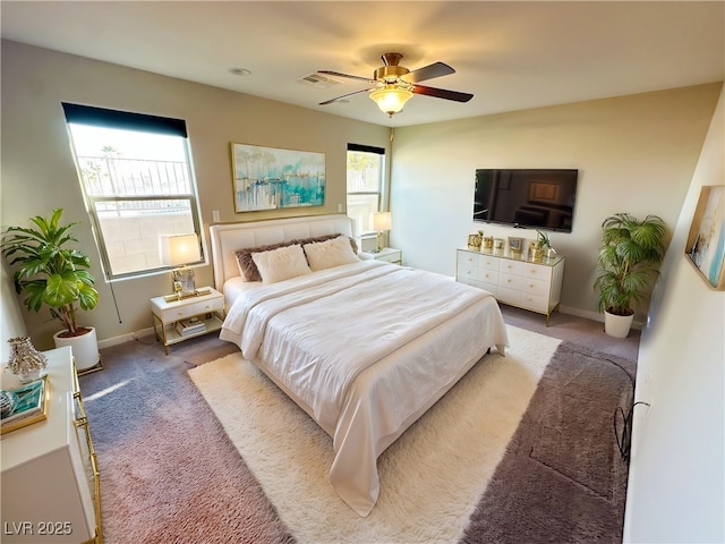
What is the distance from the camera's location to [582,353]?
298cm

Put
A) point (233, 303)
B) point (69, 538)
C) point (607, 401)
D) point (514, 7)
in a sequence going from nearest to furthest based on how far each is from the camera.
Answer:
point (69, 538) → point (514, 7) → point (607, 401) → point (233, 303)

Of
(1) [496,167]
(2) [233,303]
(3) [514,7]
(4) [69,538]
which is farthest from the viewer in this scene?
(1) [496,167]

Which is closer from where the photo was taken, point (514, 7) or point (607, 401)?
point (514, 7)

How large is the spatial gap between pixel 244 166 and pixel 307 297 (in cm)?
188

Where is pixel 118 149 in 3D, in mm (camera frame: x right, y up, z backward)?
(-2269, 1142, -2822)

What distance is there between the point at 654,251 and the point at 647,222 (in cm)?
30

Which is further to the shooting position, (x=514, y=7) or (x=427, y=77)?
(x=427, y=77)

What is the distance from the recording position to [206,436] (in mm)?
2002

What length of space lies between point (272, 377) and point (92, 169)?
2.47 metres

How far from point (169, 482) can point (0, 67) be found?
308 centimetres

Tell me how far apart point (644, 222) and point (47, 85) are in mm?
5468

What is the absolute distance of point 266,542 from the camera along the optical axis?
56.0 inches

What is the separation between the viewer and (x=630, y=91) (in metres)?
3.00

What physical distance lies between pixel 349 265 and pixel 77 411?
261 cm

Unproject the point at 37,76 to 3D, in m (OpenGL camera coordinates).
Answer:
(-2.47, 1.49, -2.31)

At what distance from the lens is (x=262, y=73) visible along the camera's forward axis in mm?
2711

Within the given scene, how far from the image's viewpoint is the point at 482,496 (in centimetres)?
163

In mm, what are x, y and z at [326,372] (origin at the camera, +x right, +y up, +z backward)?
(-214, -601, -1821)

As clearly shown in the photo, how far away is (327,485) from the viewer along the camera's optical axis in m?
1.69

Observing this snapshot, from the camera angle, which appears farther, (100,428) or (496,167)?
(496,167)

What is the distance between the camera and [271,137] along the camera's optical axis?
3.70m

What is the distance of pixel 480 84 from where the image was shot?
287 cm
